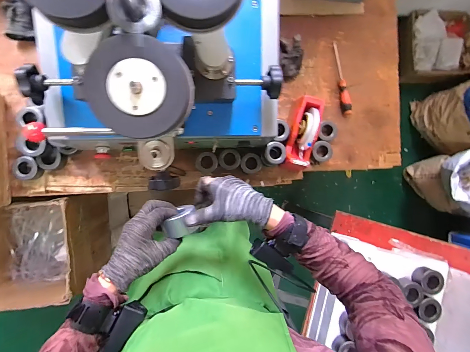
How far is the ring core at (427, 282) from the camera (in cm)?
67.8
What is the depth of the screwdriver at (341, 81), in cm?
80.3
